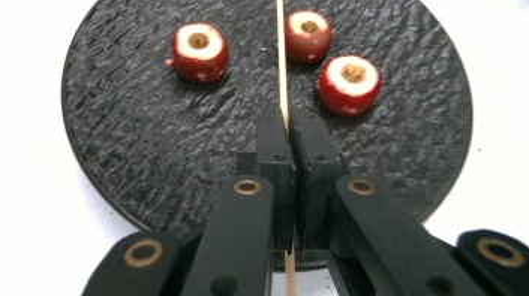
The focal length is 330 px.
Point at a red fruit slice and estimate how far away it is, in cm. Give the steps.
Pixel: (349, 82)
Opposite edges: (321, 71), (375, 98)
Apparent size = sqrt((375 - 321)^2 + (98 - 71)^2) = 60 px
Physical size ≈ 2.9 cm
Distance = focal length * physical size / apparent size = 330 * 2.9 / 60 = 15.9 cm
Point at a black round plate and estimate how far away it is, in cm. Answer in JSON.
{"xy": [159, 129], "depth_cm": 15.5}
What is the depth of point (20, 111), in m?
0.171
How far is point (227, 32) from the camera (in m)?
0.195
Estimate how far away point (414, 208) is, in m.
0.135
